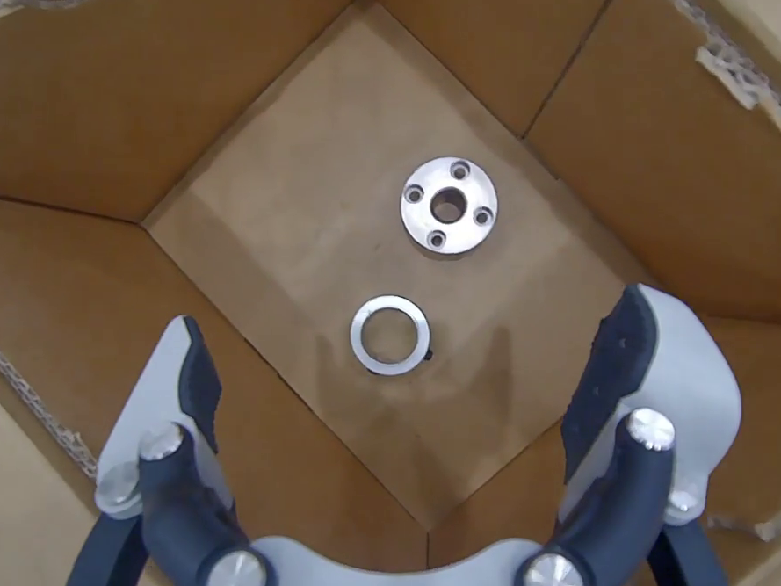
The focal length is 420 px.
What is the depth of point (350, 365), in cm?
27.5
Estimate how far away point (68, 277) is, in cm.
18.8
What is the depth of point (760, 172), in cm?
12.7
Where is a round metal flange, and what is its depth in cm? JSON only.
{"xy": [447, 201], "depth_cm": 26.5}
